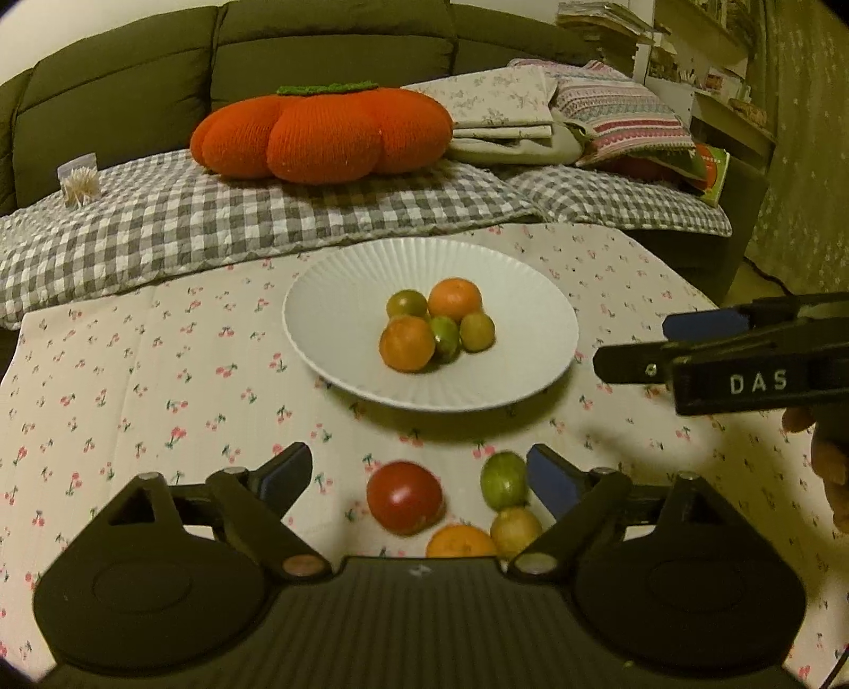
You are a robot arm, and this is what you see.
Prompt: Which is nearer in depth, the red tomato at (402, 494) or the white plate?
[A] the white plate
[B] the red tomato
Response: B

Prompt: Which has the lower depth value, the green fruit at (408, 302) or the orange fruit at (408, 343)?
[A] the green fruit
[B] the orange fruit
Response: B

